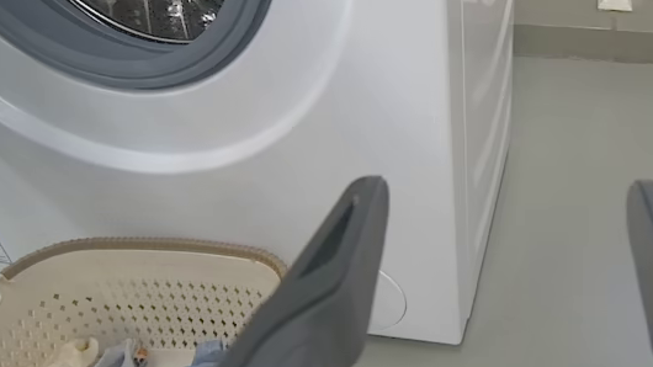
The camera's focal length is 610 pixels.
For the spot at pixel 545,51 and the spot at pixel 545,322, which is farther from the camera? the spot at pixel 545,51
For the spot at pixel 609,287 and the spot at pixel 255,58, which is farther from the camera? the spot at pixel 609,287
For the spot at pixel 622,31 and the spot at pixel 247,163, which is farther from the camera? the spot at pixel 622,31
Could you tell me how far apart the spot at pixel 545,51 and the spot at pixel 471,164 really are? 0.672 m
